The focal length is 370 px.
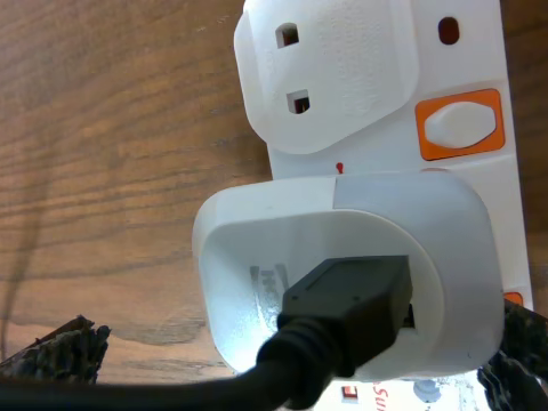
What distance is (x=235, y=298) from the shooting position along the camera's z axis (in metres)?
0.08

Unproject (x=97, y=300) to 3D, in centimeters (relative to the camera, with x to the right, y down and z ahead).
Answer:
(-8.7, 4.7, 18.0)

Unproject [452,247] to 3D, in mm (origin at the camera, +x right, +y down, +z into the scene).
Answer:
(33, 8, 69)

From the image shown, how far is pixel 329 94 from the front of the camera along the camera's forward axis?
0.10 m

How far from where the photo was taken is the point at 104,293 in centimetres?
17.8

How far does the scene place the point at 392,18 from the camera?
0.09 meters

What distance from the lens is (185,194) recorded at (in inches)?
6.03

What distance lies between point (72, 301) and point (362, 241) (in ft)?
0.56

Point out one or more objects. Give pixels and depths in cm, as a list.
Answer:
- adapter (351, 251): 7.3 cm
- orange switch (459, 123): 9.4 cm

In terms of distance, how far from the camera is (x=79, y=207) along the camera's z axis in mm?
175

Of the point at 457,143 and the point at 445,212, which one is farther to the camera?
the point at 457,143

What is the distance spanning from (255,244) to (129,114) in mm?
105

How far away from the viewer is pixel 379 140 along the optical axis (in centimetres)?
9.8

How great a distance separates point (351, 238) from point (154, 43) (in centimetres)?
12.0

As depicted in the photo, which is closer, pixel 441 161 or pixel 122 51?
pixel 441 161

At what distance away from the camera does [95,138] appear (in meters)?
0.16

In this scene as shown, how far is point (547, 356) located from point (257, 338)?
0.183 ft

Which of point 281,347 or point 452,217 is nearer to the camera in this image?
point 281,347
